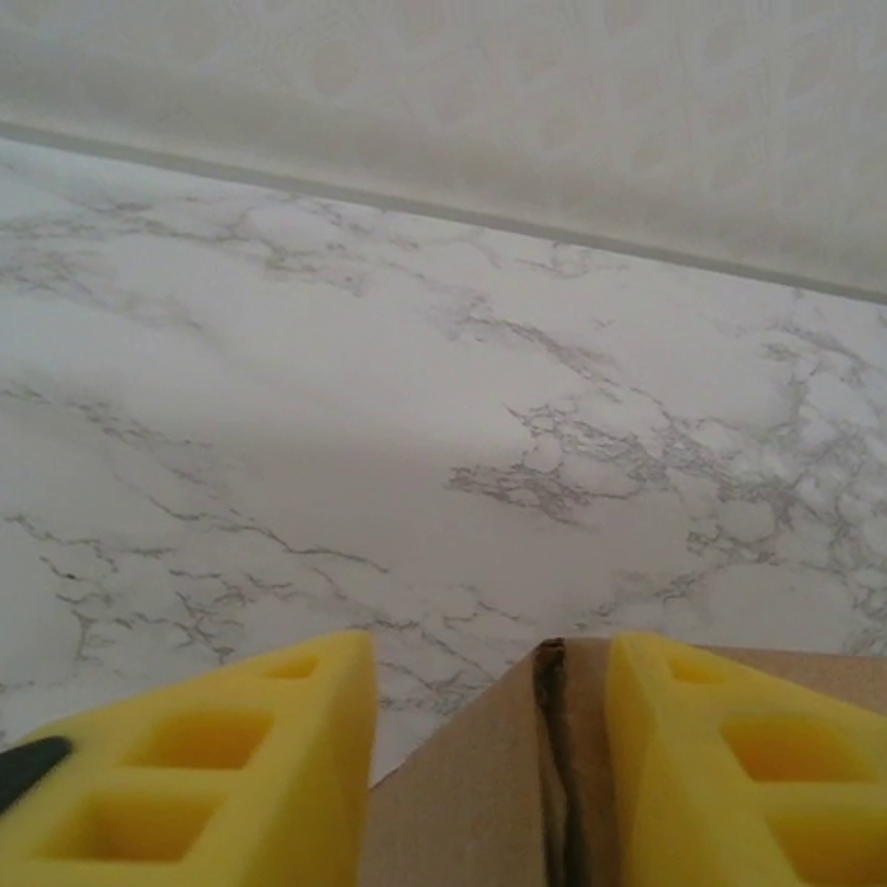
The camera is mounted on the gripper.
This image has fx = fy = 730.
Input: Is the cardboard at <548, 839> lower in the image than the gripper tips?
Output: yes
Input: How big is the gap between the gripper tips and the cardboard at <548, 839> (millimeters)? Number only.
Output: 21
